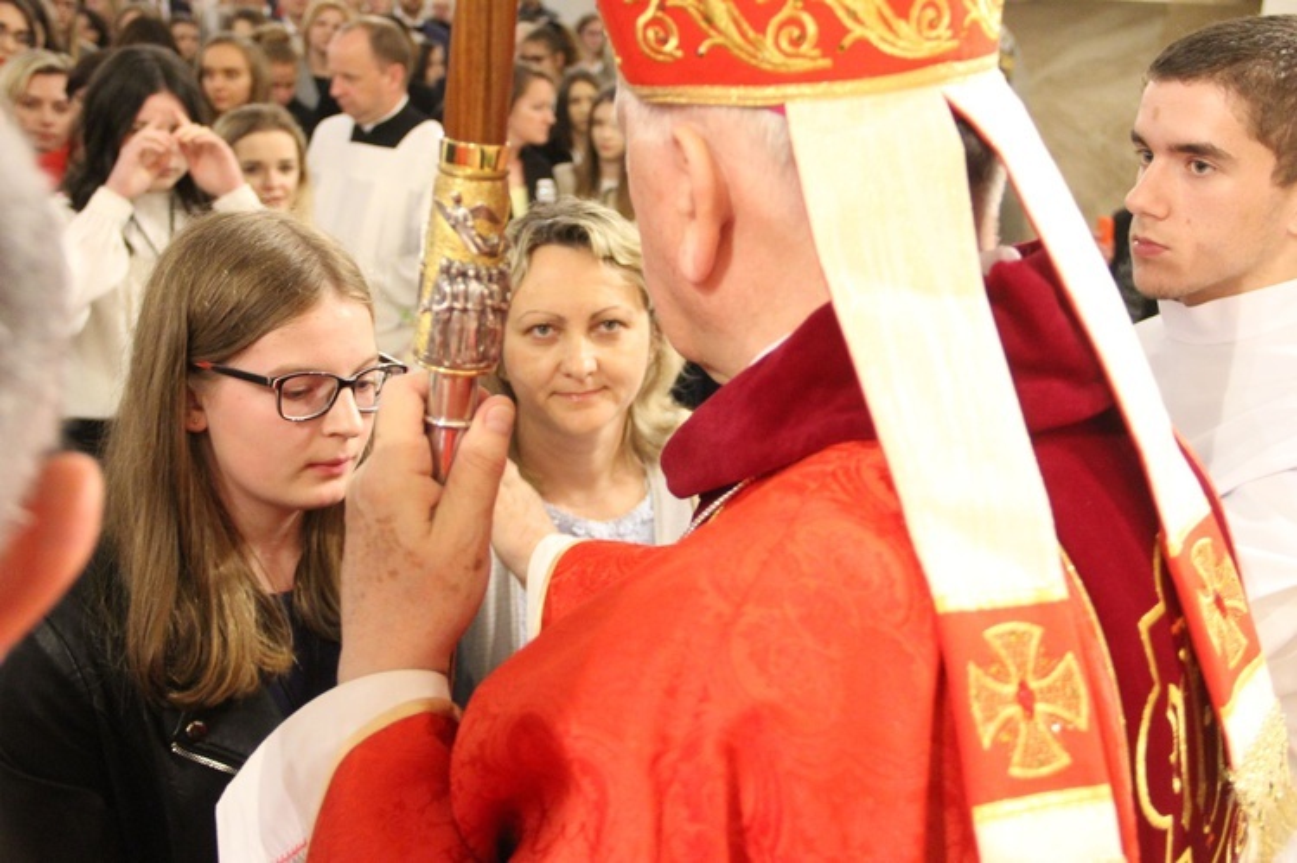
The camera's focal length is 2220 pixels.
- Guess the length of the black-framed glasses.
- I make the black-framed glasses about 0.5ft.
- Of the black-framed glasses and the blonde woman located at (576, 405), which has the smaller depth?
- Pretty sure it's the black-framed glasses.
- How long would a straight line from the black-framed glasses located at (317, 388) to the blonde woman located at (576, 405) be?
- They're about 1.3ft apart.
